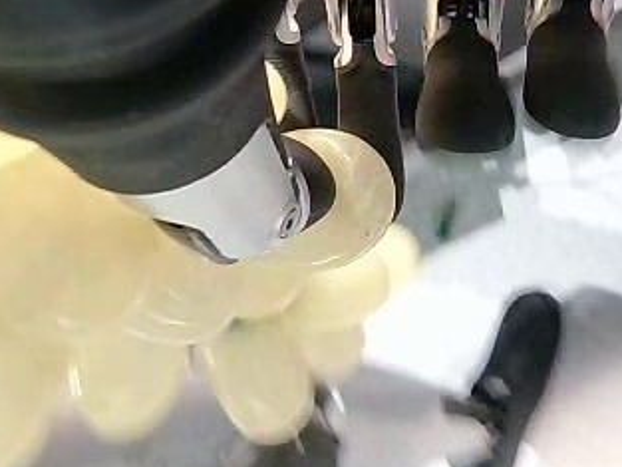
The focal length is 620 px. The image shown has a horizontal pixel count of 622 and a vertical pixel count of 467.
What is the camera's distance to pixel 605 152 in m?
0.62

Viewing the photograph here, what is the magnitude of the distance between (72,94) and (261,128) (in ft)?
0.08

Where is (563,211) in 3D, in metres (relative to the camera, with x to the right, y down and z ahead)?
(0.270, -0.021, 0.650)

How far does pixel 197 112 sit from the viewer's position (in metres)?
0.07

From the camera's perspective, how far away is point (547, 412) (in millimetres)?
639

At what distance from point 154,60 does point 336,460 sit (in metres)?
0.34

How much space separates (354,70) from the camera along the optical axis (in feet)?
0.47

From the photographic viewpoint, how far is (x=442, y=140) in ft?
0.46

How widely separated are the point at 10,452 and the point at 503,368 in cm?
52.6

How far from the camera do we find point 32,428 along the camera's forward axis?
0.13 m

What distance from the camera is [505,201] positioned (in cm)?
70.1

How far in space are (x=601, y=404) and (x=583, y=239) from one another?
16.2cm

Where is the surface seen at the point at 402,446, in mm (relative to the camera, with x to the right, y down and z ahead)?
(64, 144, 444)

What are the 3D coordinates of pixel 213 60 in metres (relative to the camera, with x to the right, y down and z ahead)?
(-0.009, -0.017, 0.063)

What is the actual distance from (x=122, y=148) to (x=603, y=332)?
2.071 ft

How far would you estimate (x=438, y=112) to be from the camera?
0.14 meters

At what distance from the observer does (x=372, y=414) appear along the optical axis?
1.376ft

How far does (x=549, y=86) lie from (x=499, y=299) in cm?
59.7
